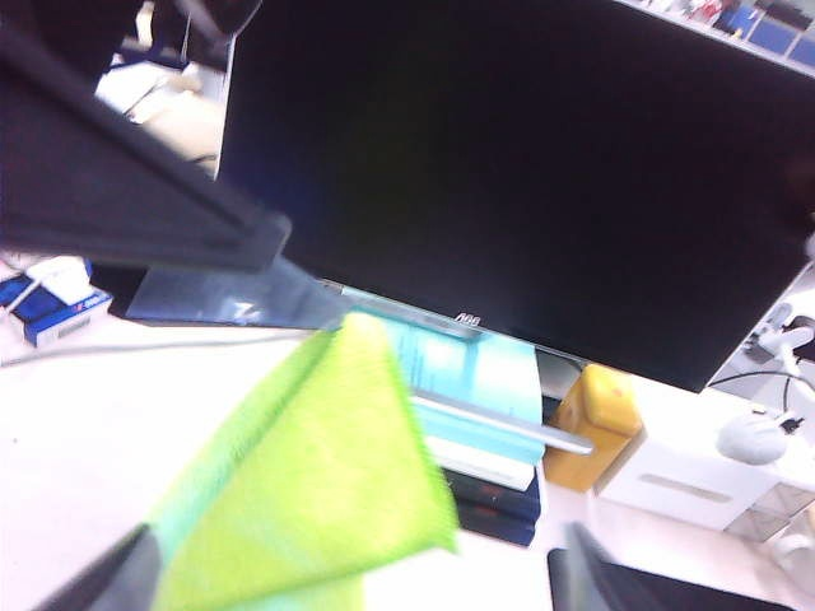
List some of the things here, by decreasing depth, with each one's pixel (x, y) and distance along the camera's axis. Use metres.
1. light blue book: [492, 372], 0.678 m
2. white box: [675, 469], 0.666 m
3. yellow box: [600, 406], 0.644 m
4. blue small box: [42, 318], 0.627 m
5. silver metal bar: [553, 437], 0.622 m
6. black computer monitor: [613, 183], 0.494 m
7. black computer monitor: [77, 176], 0.105 m

